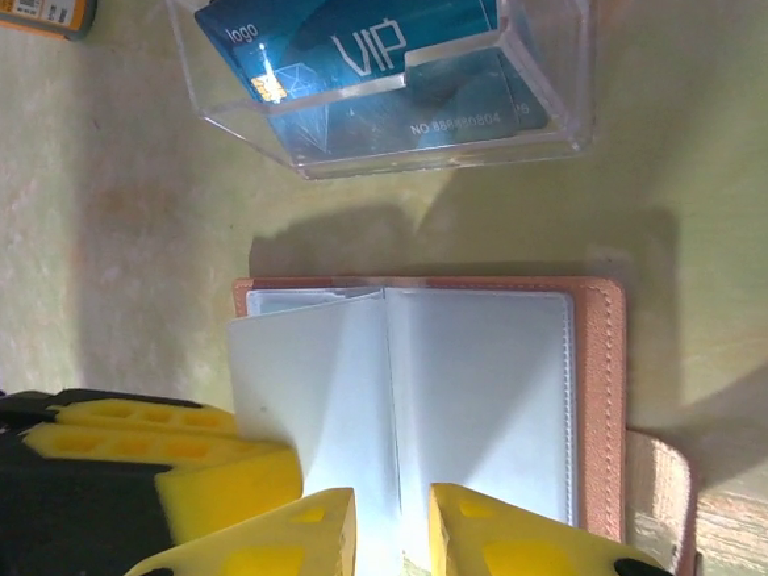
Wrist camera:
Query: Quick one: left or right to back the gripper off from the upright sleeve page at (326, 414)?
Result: Right.
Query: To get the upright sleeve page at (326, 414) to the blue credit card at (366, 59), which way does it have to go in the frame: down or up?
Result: Up.
